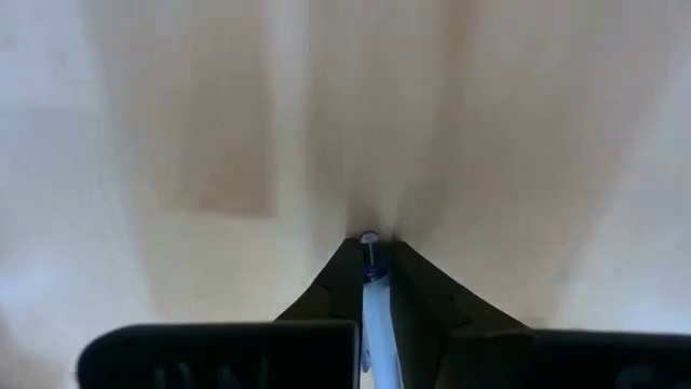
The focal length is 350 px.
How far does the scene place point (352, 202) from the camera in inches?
3.94

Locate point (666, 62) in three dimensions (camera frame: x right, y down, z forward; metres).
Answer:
(0.071, -0.030, 0.078)

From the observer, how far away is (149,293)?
124 millimetres

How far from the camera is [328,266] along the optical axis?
85mm

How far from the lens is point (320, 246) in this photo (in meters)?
0.108

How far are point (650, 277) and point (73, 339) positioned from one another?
0.673 ft

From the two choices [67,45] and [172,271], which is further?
[172,271]

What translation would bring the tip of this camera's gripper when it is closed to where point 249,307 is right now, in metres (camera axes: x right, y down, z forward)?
(-0.044, 0.019, 0.012)

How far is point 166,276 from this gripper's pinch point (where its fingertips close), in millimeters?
74

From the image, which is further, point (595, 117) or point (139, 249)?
point (139, 249)

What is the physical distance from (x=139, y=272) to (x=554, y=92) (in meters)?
0.137

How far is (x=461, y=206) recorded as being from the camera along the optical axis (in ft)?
0.320

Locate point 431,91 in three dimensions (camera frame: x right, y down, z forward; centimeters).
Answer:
(2.0, -2.6, 8.5)

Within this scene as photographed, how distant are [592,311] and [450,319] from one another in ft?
0.253

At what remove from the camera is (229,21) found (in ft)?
0.272

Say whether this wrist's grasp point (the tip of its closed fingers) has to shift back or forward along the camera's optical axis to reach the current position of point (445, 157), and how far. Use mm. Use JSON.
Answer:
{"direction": "back", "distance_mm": 18}

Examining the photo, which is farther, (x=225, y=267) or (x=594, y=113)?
(x=225, y=267)

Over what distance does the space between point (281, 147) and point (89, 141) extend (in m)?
0.057

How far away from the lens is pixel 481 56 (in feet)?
0.265

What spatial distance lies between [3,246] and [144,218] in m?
0.058

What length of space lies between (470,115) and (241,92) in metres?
0.058

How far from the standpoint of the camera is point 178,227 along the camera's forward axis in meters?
0.110

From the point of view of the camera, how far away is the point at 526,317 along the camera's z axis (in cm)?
11.2

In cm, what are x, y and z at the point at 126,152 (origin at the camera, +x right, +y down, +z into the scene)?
(-6.4, -1.3, 10.1)

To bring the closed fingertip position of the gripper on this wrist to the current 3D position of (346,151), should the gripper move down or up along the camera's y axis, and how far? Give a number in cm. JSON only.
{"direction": "up", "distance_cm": 3.1}
